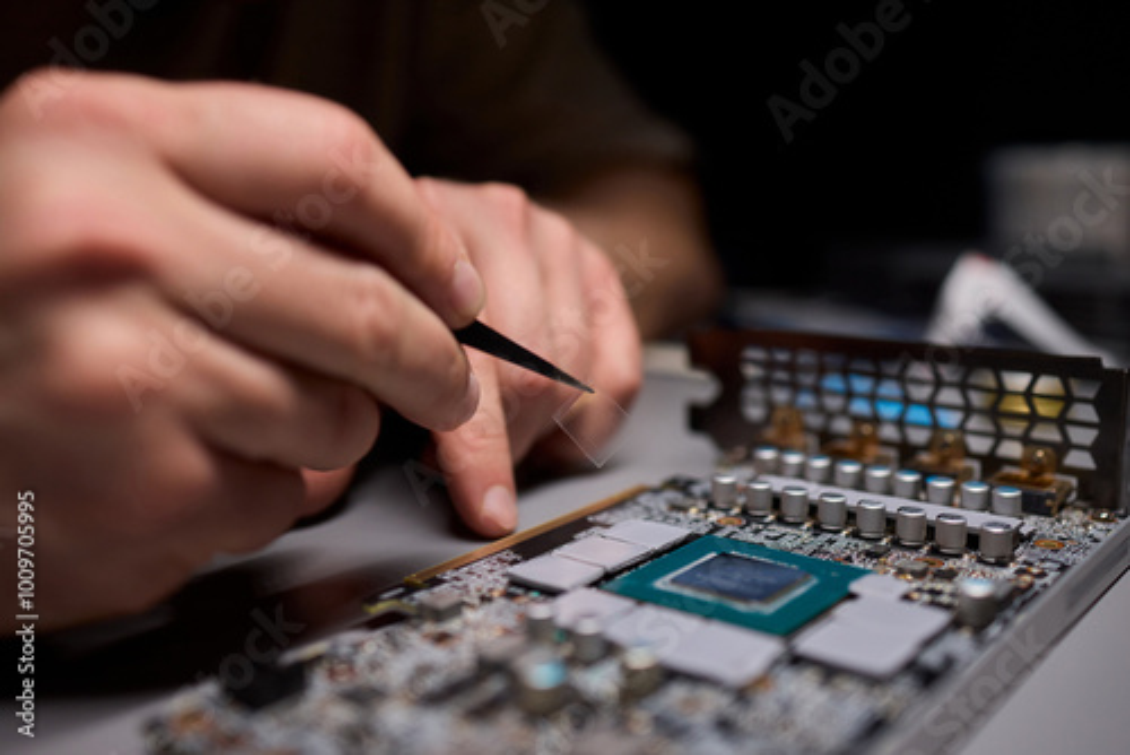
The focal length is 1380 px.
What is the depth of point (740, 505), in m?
0.288
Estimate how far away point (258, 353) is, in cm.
21.9
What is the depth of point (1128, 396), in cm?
28.6
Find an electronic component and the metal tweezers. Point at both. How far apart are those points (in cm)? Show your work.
Electronic component: at (740, 584), depth ≈ 23.7 cm
Metal tweezers: at (514, 353), depth ≈ 25.3 cm
Offset in the image plane ≈ 5.6 cm
Depth offset = 25.3 − 23.7 = 1.6 cm
Distance = √(offset in the image plane² + depth offset²) = √(5.6² + 1.6²) = 5.8 cm
